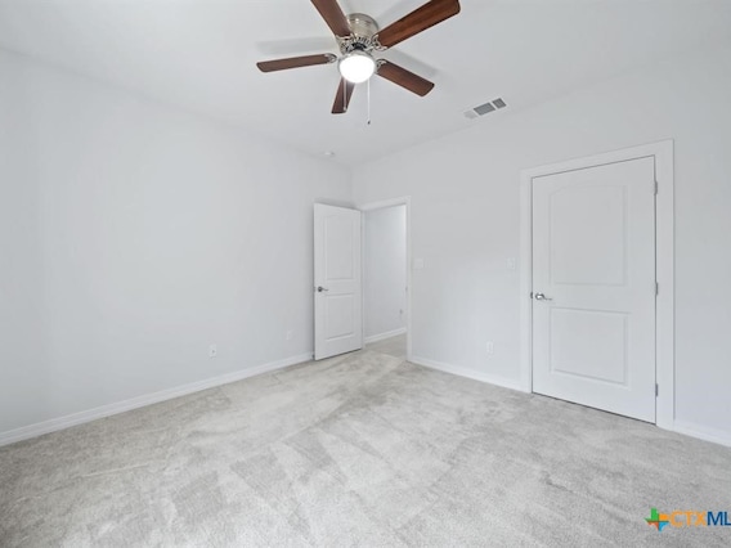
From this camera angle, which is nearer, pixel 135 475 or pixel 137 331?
pixel 135 475

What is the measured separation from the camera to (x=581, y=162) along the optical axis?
8.99 feet

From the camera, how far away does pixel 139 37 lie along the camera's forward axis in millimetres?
1979

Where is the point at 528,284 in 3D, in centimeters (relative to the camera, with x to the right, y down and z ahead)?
(154, 11, 303)

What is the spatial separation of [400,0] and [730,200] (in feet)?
8.19

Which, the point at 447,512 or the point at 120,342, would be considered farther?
the point at 120,342

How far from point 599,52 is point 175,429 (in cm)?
410

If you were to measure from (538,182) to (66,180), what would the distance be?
157 inches

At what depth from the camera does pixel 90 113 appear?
2.38m

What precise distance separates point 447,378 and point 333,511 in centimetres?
211

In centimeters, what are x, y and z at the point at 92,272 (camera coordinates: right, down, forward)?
(-221, -1, 239)

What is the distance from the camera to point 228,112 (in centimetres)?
295

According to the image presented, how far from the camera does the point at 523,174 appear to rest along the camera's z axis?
10.0ft

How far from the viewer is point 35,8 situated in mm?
1742

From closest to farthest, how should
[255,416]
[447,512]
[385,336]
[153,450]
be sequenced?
[447,512], [153,450], [255,416], [385,336]

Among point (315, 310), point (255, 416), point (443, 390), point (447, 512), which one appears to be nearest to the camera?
point (447, 512)

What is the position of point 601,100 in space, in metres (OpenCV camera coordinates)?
(1.92, -1.41, 2.63)

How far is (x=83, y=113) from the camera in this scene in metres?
2.35

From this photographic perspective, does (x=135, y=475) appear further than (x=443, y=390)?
No

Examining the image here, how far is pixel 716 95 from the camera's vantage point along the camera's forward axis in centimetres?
223

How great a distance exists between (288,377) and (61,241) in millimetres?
2306

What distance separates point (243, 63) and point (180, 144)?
1.14 metres

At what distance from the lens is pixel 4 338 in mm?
2028
